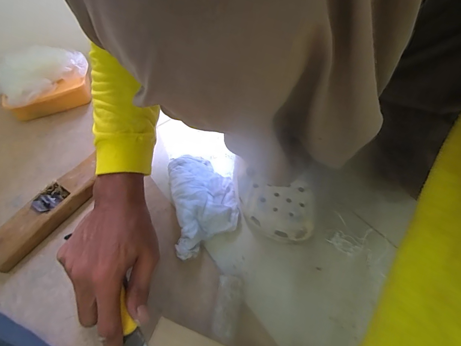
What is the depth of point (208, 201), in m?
0.42
